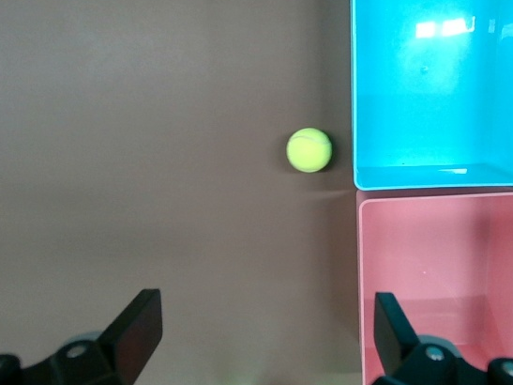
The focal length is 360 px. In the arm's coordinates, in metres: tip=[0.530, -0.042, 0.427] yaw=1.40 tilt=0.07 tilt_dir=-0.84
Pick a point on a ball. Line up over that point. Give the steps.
Ball: pixel (309, 150)
Going straight down, the gripper lands at: (296, 163)
Gap right in the image ≈ 0.020 m
Gap up in the image ≈ 0.021 m
Image right, in the arm's axes = (cos(yaw), sin(yaw)) = (cos(1.40), sin(1.40)) = (0.170, 0.985)
Image up, in the arm's axes = (-sin(yaw), cos(yaw)) = (-0.985, 0.170)
Move = gap right * image right + gap up * image up = 0.020 * (0.170, 0.985) + 0.021 * (-0.985, 0.170) = (-0.017, 0.023) m
Goal = tip + move = (0.530, -0.042) + (-0.017, 0.023) = (0.513, -0.019) m
Distance to move = sqrt((-0.017)^2 + 0.023^2) = 0.029 m
Lined up before moving (within 0.02 m)? 0.029 >= 0.02, so no
